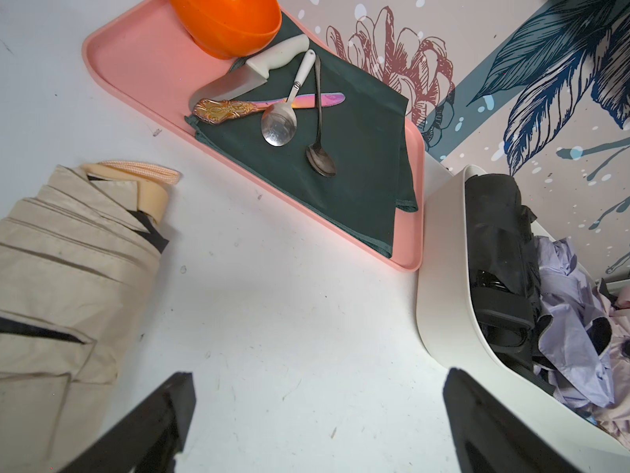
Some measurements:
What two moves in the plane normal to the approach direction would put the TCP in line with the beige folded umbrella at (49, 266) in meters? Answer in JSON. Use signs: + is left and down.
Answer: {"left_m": 0.128, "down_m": -0.017}
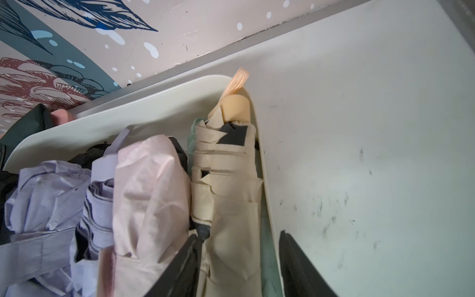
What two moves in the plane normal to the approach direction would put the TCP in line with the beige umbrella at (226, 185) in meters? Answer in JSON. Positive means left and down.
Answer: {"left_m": 0.008, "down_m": -0.019}
